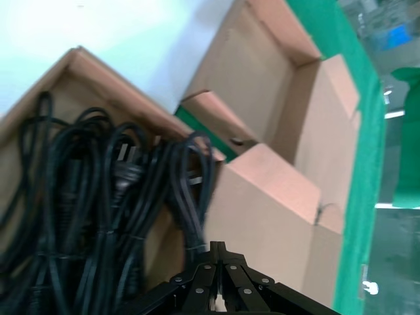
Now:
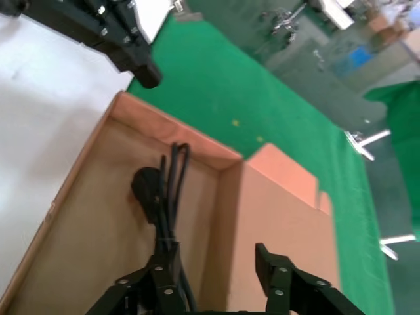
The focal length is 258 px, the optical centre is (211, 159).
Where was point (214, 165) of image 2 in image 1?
[296, 58]
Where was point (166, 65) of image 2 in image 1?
out of view
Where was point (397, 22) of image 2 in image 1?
out of view
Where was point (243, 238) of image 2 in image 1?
[313, 107]
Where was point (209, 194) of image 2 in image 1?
[288, 78]
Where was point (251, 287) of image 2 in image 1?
[312, 137]
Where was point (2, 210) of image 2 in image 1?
[184, 29]
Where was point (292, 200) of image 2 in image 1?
[341, 103]
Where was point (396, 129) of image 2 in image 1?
[410, 110]
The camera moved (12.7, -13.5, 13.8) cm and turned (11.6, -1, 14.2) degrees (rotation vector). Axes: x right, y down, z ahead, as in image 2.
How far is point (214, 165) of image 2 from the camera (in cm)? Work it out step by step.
Match in image 1: (296, 58)
Lens distortion: small
Corrected for the turn = (296, 58) rotated by (-11.6, 1, -14.2) degrees = (276, 97)
Parallax in y = 97 − 165 = -68 px
Pixels from centre = 97 − 159 = -62 px
Depth = (focal length × move down − pixels from centre × move ahead) / parallax = (258 × (-13.5) − (-62) × 13.8) / (-68) = (-3483 − (-855.6)) / (-68) = -2627.4 / (-68) = 38.6 cm
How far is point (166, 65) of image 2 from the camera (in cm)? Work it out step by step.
Match in image 1: out of view, so can't triangulate
Depth ≈ 43.0 cm
